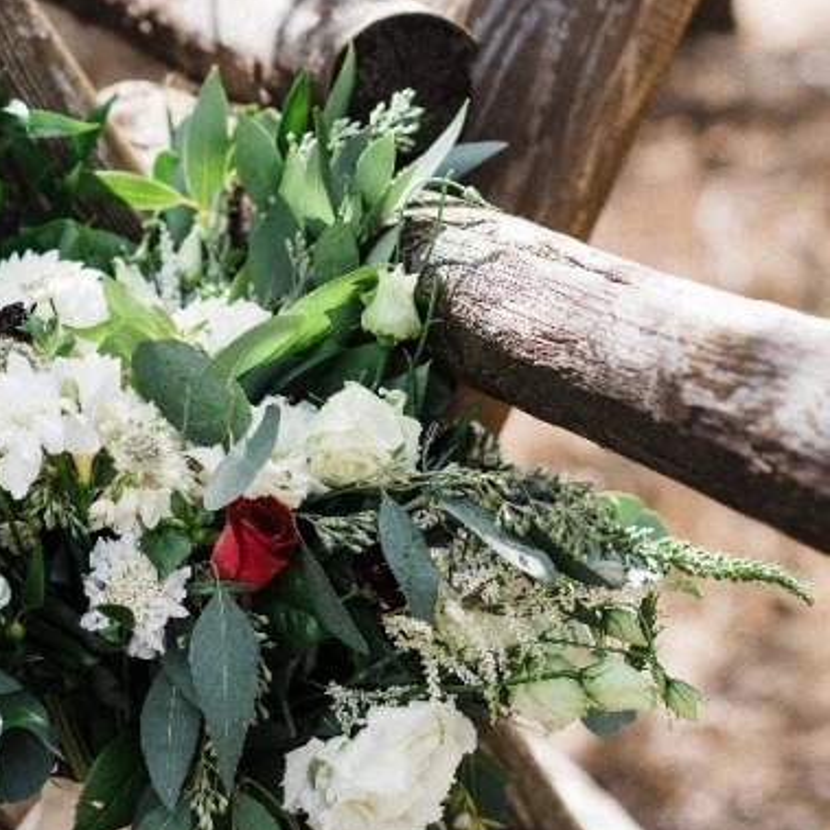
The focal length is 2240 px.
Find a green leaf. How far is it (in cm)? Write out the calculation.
Location: (226, 677)
Endpoints: (222, 585), (228, 787)
Size in pixels = sqrt((228 - 222)^2 + (787 - 585)^2) = 202 px
Actual size: about 7.4 cm
Depth = focal length * actual size / size in pixels = 2240 * 7.4 / 202 = 82.1 cm
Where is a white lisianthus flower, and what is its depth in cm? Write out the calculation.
Location: (382, 774)
Endpoints: (287, 809), (476, 730)
Size in pixels = sqrt((476 - 287)^2 + (809 - 730)^2) = 205 px
Actual size: about 7.7 cm
Depth = focal length * actual size / size in pixels = 2240 * 7.7 / 205 = 84.1 cm
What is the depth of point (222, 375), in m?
0.845
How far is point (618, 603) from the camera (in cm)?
86.1
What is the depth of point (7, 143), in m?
0.984
